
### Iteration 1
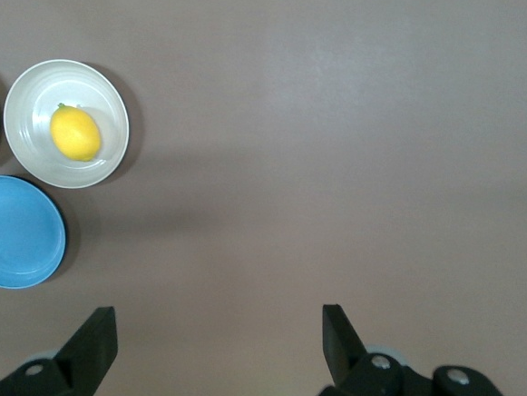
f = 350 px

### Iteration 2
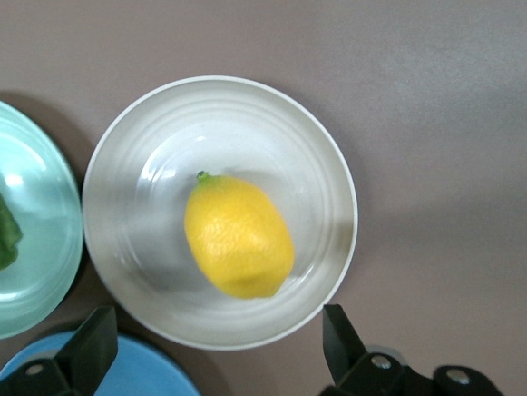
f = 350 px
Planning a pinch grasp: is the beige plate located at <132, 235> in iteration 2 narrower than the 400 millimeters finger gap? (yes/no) yes
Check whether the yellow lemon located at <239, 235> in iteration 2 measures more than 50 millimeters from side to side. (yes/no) yes
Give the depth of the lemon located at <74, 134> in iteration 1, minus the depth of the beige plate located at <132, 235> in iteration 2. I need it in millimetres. 230 millimeters
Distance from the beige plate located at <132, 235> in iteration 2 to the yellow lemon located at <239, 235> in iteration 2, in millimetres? 110 millimeters
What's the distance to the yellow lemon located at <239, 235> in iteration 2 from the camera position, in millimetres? 208 millimeters
